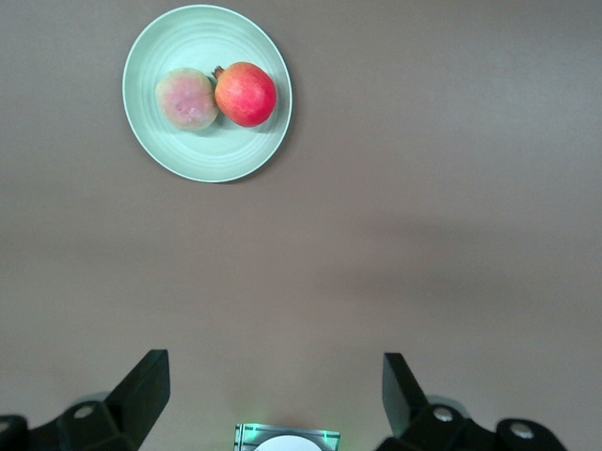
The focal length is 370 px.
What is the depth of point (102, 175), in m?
0.541
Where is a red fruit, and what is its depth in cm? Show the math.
Pixel: (245, 89)
Endpoints: (242, 62), (248, 126)
Span in pixels = √((248 - 242)² + (126 - 62)²) = 64 px
Real span ≈ 7.7 cm
Depth = focal length · real span / span in pixels = 370 · 7.7 / 64 = 44.5 cm
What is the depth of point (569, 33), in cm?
49.3
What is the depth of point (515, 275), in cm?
59.0
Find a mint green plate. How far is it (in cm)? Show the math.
Pixel: (203, 38)
Endpoints: (122, 93), (291, 93)
Span in pixels = 291 - 122 = 169 px
Real span ≈ 22.8 cm
Depth = focal length · real span / span in pixels = 370 · 22.8 / 169 = 49.9 cm
